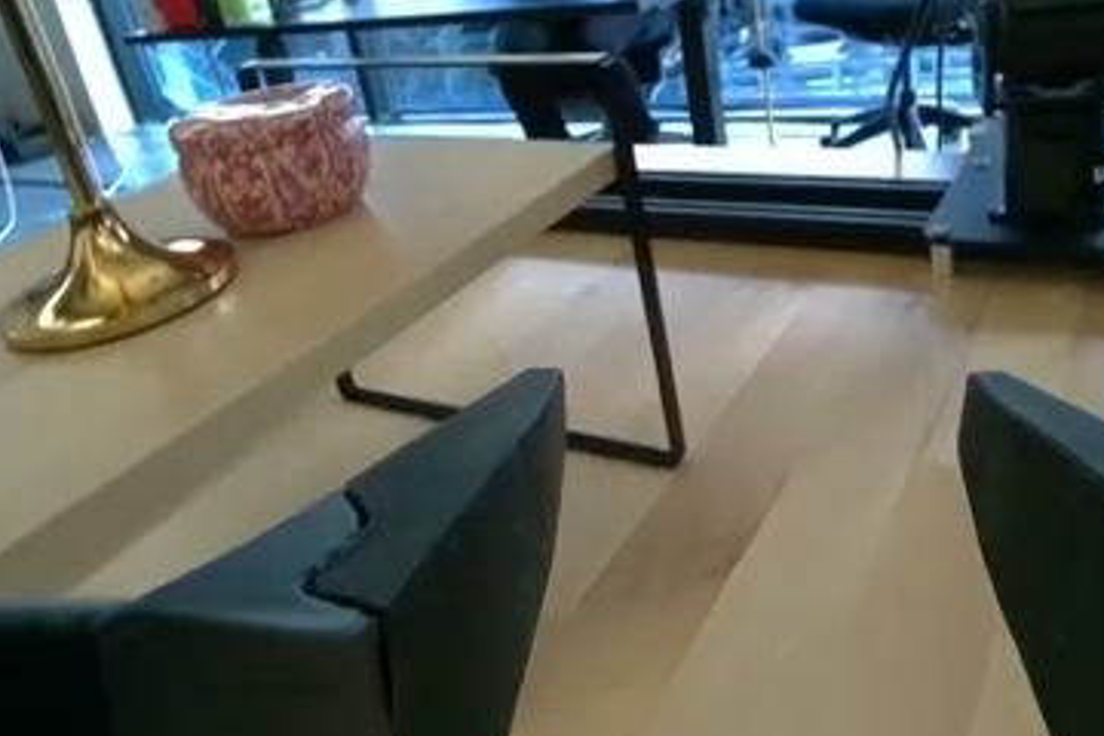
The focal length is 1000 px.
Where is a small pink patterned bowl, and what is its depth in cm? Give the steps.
Pixel: (274, 148)
Edges: (184, 188), (366, 133)
Apparent size = √((366 − 184)² + (188 − 133)²) = 190 px
Real size ≈ 6.3 cm
Distance = focal length × real size ÷ apparent size = 1000 × 6.3 ÷ 190 = 33.2 cm
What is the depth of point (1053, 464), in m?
0.083
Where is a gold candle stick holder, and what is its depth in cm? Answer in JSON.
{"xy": [130, 280], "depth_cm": 29.4}
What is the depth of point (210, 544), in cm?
43.2
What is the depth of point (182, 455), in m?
0.228
